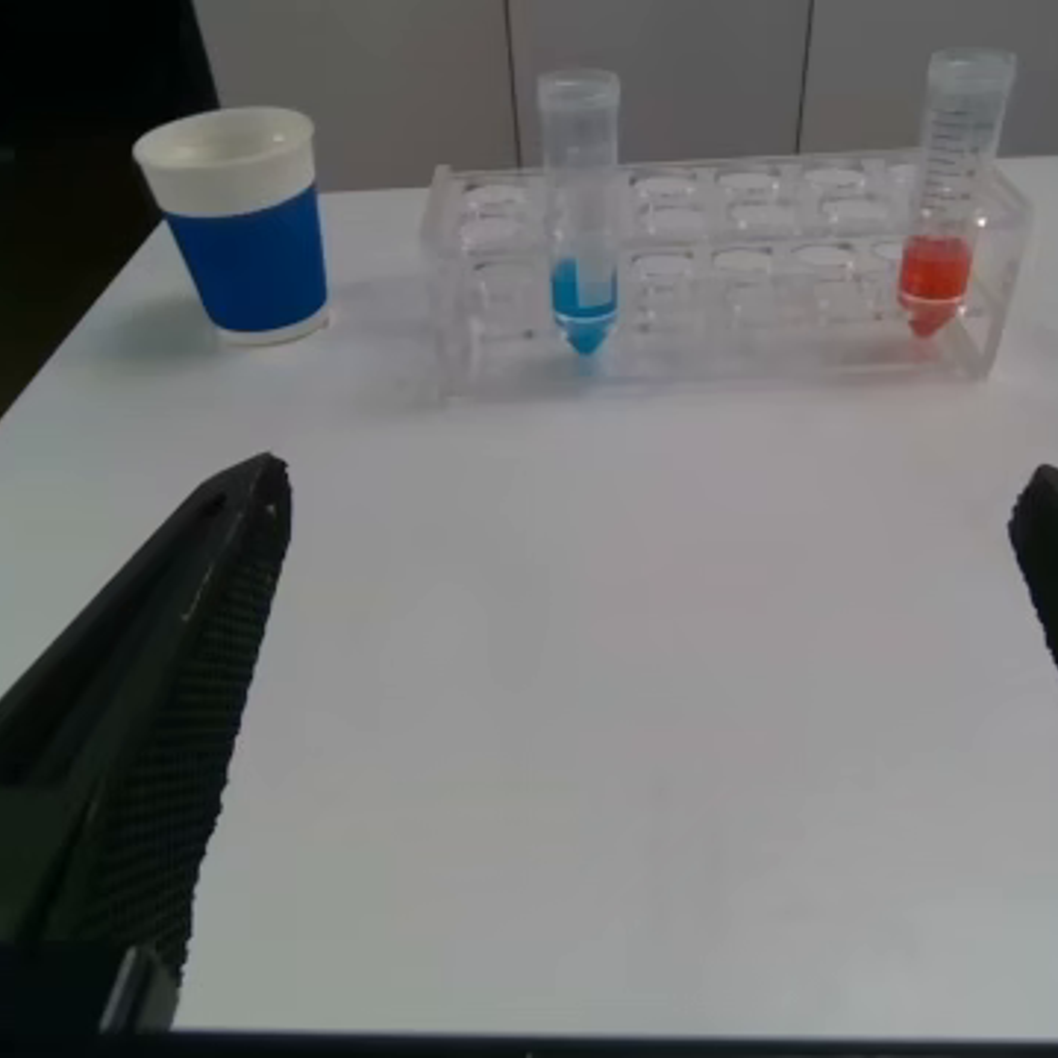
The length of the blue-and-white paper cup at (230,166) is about 4.2 inches.
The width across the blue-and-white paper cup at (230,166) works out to 2.5 inches.
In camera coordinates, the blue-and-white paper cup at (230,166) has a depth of 15.5 inches.
